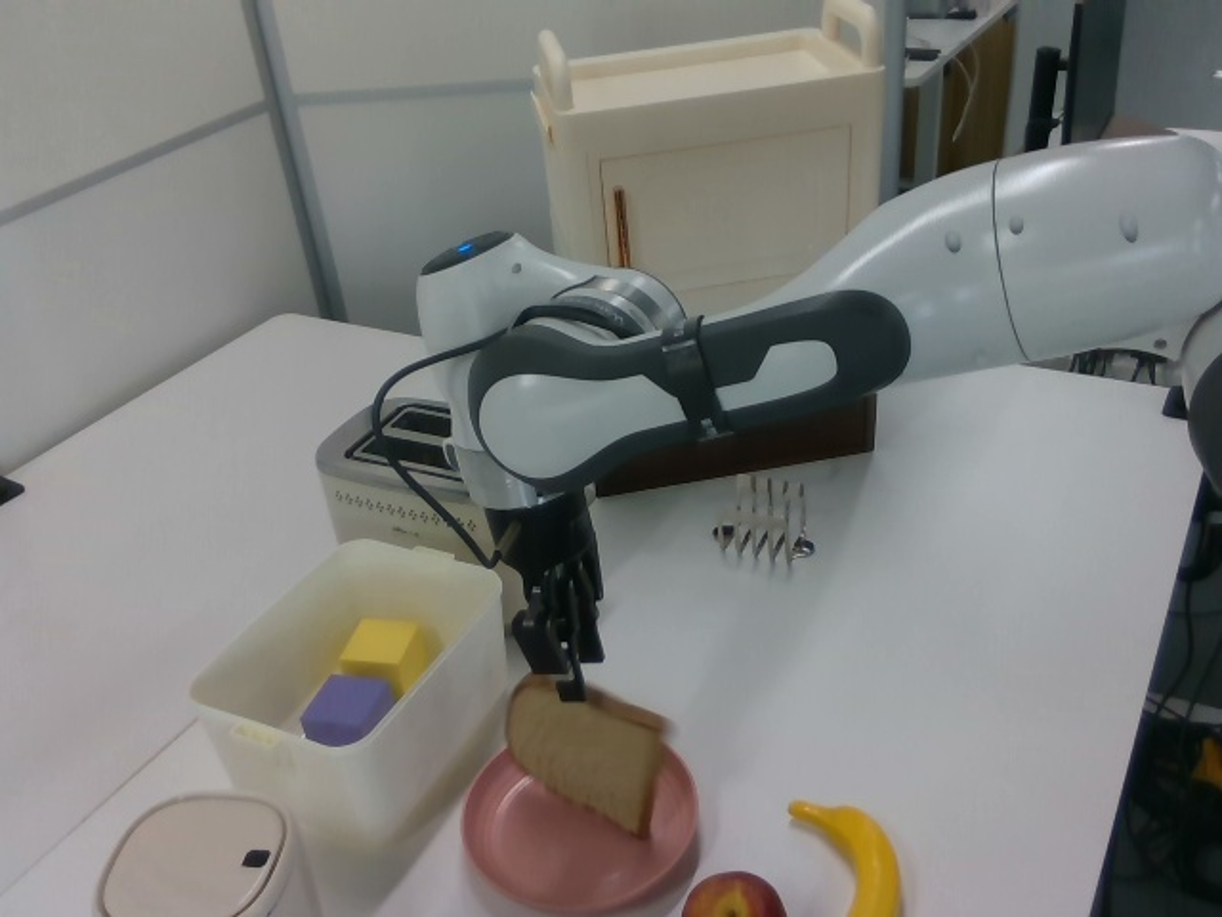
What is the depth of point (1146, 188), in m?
0.557
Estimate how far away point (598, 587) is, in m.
0.932
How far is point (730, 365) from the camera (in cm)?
61.7
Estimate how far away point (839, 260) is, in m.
0.615
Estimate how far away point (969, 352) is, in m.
0.614
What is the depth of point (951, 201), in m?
0.605
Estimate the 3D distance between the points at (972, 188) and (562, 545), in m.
0.375
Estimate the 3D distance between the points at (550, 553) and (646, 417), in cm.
21.6
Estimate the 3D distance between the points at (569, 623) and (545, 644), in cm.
3.8
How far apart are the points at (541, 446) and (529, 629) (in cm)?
21.0
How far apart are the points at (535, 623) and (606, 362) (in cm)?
25.4
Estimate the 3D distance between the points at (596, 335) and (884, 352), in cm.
16.8
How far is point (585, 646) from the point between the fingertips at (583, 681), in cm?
2.8
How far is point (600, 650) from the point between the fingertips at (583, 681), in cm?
2.8
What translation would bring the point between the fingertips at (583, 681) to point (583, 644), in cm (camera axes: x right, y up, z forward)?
0.0, 2.7, 1.0
